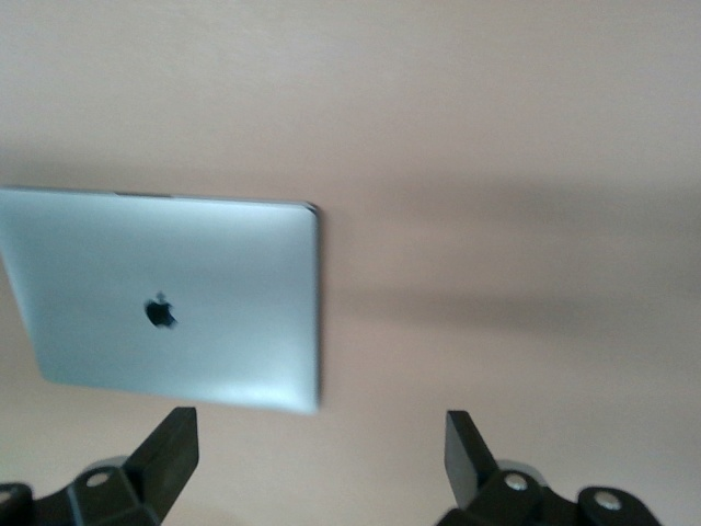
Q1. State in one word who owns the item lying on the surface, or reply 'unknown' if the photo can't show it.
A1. Unknown

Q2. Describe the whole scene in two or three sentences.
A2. A closed silver laptop with a dark apple logo lies on a plain beige surface, toward the left of the view. Two black gripper fingers with round metal fasteners reach in from the bottom edge. Soft shadows stretch across the empty surface on the right.

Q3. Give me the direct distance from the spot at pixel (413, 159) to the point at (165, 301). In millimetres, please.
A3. 260

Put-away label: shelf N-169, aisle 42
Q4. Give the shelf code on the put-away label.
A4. Shelf N-169

